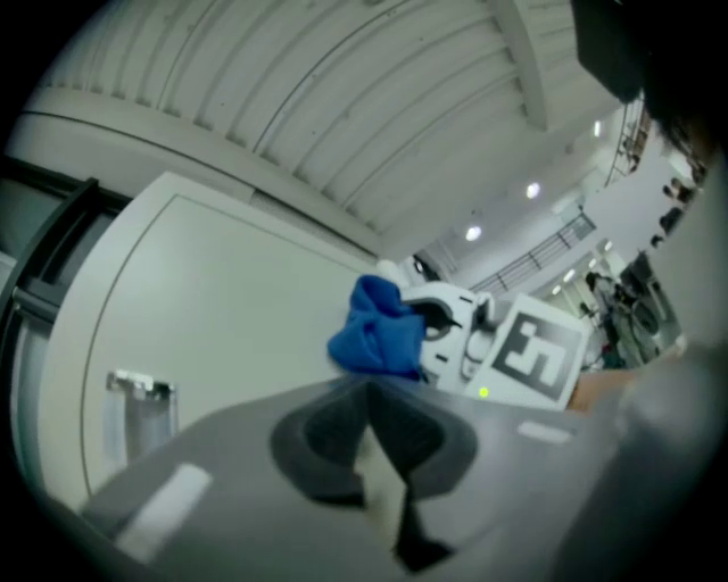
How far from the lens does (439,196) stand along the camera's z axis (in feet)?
4.089

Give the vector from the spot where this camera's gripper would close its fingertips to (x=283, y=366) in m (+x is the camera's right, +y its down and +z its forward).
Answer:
(-0.066, 0.001, 0.000)

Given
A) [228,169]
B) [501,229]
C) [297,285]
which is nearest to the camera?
[297,285]

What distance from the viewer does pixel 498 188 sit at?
0.986 meters

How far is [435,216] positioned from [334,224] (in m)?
0.813

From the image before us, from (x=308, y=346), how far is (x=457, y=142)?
1613 mm

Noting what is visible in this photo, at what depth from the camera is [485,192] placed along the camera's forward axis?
3.430 ft

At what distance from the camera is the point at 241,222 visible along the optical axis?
141mm

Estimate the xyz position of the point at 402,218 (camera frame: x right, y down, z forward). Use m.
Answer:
(0.334, -0.663, 1.481)

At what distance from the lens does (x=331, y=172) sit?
1036 millimetres

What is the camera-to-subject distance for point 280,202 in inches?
36.64

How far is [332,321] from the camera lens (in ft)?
0.555

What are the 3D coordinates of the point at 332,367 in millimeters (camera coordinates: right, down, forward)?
(-28, 66, 140)

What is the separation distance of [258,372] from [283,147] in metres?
1.258

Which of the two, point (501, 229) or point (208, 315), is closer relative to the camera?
point (208, 315)

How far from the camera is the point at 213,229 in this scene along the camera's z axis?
11.5 cm

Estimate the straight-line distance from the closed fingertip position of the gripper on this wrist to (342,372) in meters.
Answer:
0.048

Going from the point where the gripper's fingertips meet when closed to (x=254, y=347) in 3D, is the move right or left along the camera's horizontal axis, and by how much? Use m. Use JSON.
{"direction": "left", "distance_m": 0.083}

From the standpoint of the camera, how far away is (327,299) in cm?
17.9

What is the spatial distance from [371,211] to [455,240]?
165.85 inches

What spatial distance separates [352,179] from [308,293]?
1250 millimetres

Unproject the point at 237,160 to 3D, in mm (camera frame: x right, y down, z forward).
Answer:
(-722, -736, 691)

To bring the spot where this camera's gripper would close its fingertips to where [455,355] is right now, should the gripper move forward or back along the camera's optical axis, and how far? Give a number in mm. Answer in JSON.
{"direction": "forward", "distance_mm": 26}

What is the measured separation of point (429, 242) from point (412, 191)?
1.511 ft

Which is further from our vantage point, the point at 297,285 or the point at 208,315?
the point at 297,285

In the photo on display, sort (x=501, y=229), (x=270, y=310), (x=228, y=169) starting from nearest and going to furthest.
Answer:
(x=270, y=310) < (x=228, y=169) < (x=501, y=229)

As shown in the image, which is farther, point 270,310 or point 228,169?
point 228,169
